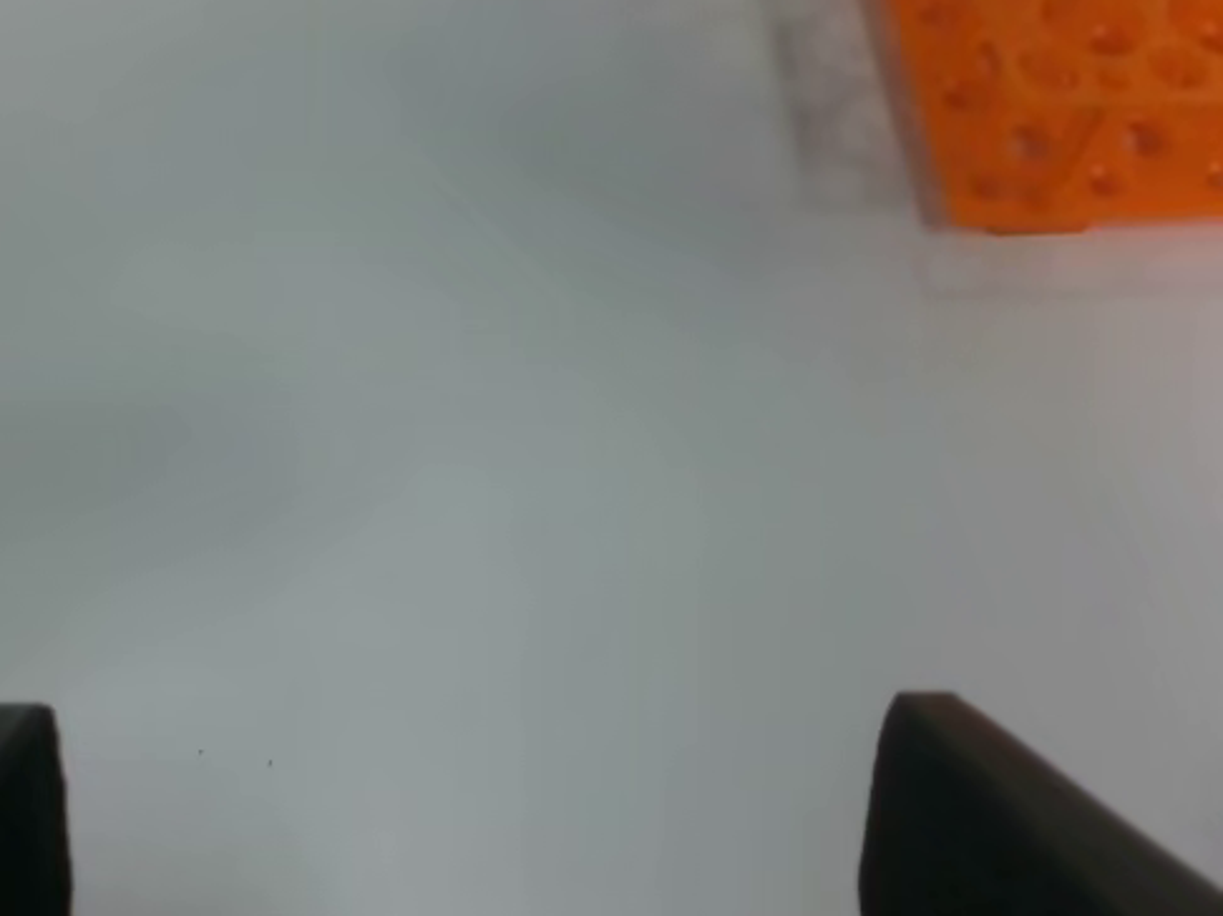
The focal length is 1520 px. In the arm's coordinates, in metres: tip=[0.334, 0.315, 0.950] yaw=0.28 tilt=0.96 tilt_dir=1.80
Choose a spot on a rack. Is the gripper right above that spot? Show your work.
Rack: at (1060, 26)
Spot straight below the gripper: below the image
Gap right in the image ≈ 0.189 m
Gap up in the image ≈ 0.287 m
Image right, in the arm's axes = (cos(yaw), sin(yaw)) = (cos(0.28), sin(0.28)) = (0.961, 0.276)
Image up, in the arm's axes = (-sin(yaw), cos(yaw)) = (-0.276, 0.961)
Move = gap right × image right + gap up × image up = 0.189 × (0.961, 0.276) + 0.287 × (-0.276, 0.961) = (0.102, 0.328) m
Goal = tip + move = (0.334, 0.315) + (0.102, 0.328) = (0.436, 0.643) m
Length of the move = √(0.102² + 0.328²) = 0.343 m
Lined up (within 0.02 m)? 0.343 ≥ 0.02, so no
